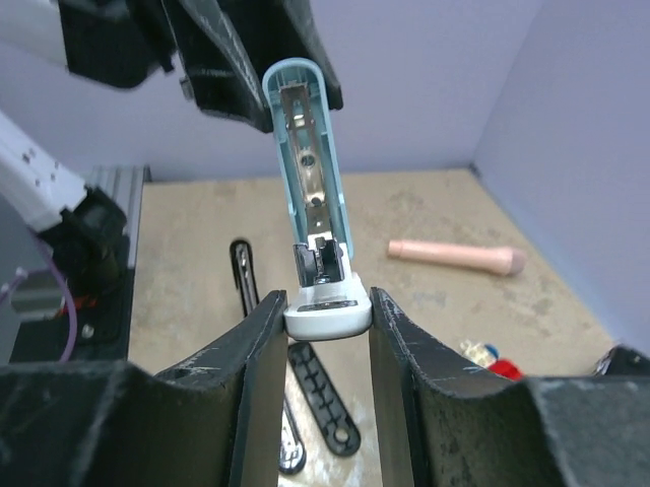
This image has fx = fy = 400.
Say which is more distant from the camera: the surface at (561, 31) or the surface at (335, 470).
the surface at (561, 31)

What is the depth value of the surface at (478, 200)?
85.2 centimeters

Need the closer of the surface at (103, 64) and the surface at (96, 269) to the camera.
the surface at (103, 64)

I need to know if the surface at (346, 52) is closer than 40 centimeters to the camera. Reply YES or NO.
NO

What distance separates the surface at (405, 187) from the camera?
84.8 centimeters

